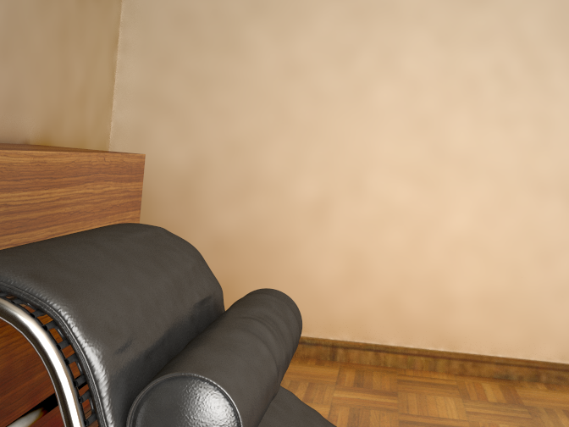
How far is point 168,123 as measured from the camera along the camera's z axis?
11.8 ft

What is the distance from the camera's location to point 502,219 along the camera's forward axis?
11.2 feet

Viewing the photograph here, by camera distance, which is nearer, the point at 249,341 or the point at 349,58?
the point at 249,341

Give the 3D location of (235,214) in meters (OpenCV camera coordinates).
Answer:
(-0.23, 0.00, 3.57)

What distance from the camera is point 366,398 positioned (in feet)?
9.96

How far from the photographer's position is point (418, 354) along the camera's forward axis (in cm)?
349

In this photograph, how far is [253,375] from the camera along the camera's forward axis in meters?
0.92

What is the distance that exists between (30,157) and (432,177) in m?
2.01

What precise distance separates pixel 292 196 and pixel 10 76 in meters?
1.39

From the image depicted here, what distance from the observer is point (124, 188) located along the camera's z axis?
2.61 meters

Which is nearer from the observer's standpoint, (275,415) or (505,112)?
(275,415)

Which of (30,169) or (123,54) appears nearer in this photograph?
(30,169)

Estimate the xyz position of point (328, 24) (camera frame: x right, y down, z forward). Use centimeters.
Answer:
(20, -89, 345)

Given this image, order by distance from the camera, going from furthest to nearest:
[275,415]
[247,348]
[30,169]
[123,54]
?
1. [123,54]
2. [30,169]
3. [275,415]
4. [247,348]

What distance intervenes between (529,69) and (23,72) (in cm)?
216

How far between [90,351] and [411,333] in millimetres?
2796

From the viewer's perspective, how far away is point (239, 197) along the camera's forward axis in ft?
11.7

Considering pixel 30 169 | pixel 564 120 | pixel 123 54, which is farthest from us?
pixel 123 54

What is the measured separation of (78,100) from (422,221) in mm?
1622

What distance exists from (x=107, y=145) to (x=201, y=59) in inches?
23.7

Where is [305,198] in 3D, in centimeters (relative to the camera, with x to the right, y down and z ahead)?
(10, -7, 352)

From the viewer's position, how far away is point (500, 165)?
133 inches

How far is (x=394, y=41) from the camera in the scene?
3.41m
